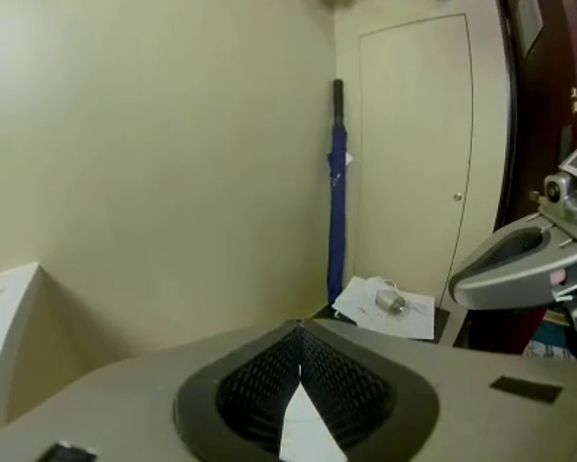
Prompt: Is point (308,220) less than 1 meter out from the lens?
Response: Yep

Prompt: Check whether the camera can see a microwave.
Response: Nope

Prompt: what depth is point (405,234) at
[m] Answer in a sentence.
Response: Point (405,234) sits about 0.694 meters away.

Prompt: So how far away from us is the blue umbrella in this picture (m)? Tell me briefly.
Response: Roughly 0.749 meters.

